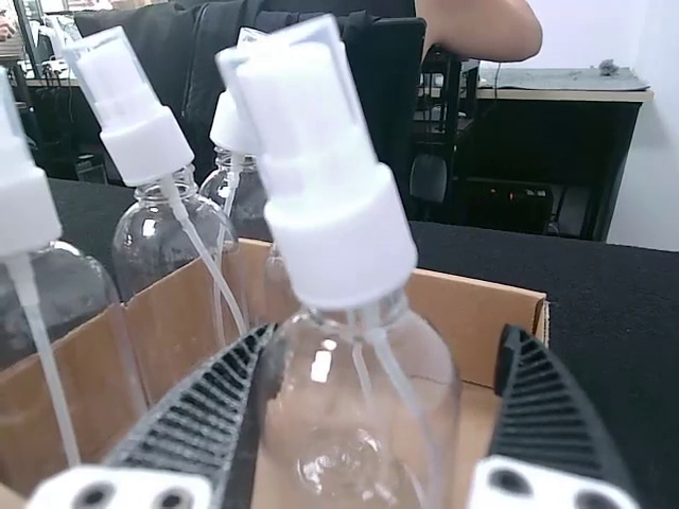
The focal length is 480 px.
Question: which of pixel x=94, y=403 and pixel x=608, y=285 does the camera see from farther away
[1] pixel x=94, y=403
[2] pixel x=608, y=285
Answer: 2

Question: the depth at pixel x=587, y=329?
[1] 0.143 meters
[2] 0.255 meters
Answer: 2

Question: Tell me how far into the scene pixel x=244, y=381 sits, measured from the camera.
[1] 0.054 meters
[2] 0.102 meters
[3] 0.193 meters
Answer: 2

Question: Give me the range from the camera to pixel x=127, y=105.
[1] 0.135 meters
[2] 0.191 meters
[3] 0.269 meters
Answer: 1

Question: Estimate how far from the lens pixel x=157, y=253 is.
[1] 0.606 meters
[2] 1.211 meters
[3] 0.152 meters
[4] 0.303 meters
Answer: 3

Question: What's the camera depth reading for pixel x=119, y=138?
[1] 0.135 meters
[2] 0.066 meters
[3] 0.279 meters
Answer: 1

